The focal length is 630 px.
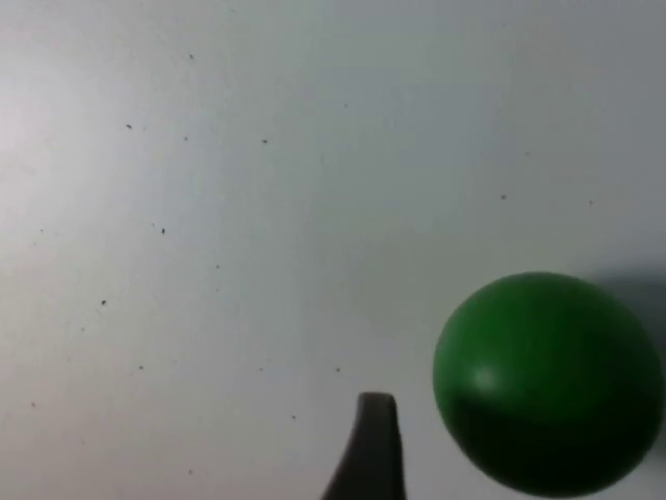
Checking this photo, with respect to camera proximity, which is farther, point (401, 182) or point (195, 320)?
point (195, 320)

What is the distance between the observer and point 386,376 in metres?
0.17

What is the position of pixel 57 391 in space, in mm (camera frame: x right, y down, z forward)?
(-89, 40, 207)

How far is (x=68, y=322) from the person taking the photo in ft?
0.67

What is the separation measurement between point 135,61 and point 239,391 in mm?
98

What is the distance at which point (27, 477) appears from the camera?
0.709 ft

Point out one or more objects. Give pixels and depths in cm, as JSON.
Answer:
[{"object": "green ball", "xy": [546, 380], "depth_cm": 11.0}]

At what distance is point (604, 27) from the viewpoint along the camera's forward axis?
0.457 feet

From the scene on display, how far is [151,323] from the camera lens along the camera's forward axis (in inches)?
7.55

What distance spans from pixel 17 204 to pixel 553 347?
17.0 centimetres

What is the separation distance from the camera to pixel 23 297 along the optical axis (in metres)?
0.21

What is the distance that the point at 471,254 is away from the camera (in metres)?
0.16

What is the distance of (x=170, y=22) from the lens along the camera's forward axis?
175 mm

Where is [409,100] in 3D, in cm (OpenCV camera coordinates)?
(1.9, -4.1, 15.6)

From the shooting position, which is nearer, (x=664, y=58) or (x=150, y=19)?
(x=664, y=58)

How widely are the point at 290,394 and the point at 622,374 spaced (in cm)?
9.4

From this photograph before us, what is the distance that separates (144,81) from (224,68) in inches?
1.02
